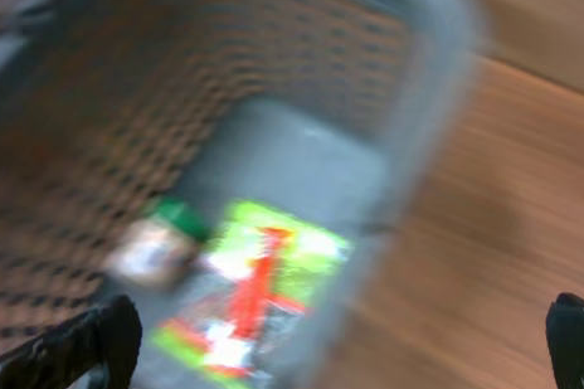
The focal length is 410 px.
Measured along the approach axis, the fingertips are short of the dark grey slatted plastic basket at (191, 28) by 33.7 cm.
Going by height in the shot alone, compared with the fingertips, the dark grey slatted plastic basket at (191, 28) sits higher.
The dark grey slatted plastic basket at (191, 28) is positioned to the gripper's left.
